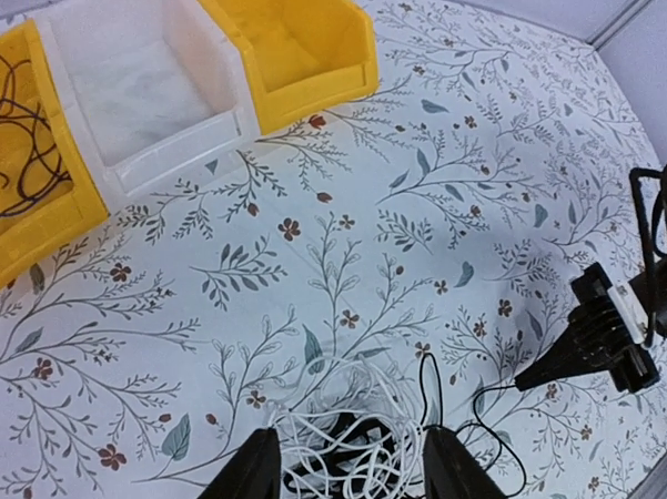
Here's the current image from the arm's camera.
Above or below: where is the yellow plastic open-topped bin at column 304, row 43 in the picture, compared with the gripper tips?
Above
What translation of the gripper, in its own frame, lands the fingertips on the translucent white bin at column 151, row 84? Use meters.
Left by 0.174 m; up by 0.102 m; forward by 0.248 m
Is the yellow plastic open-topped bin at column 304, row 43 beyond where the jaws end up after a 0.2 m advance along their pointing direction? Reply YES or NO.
YES
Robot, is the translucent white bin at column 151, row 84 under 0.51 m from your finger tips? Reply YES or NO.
YES
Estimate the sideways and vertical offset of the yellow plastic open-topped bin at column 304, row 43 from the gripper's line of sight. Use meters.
Left by 0.048 m; up by 0.132 m
